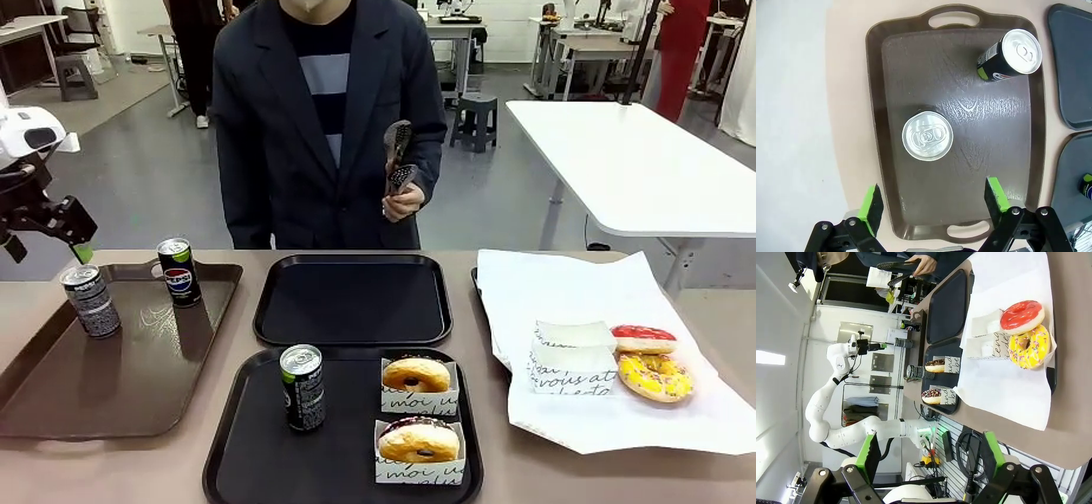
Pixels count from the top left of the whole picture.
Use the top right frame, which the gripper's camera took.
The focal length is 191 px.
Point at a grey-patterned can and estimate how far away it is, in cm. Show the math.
Location: (928, 135)
Edge pixels: (902, 136), (953, 136)
Span in pixels = 953 - 902 = 51 px
True span ≈ 5.2 cm
Distance from the camera = focal length · true span / span in pixels = 191 · 5.2 / 51 = 19.5 cm
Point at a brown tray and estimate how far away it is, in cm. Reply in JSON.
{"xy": [966, 131], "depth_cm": 31.1}
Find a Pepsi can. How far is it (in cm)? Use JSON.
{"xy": [1011, 56], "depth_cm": 17.7}
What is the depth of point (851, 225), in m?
0.094
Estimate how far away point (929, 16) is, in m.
0.264
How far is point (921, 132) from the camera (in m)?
0.193
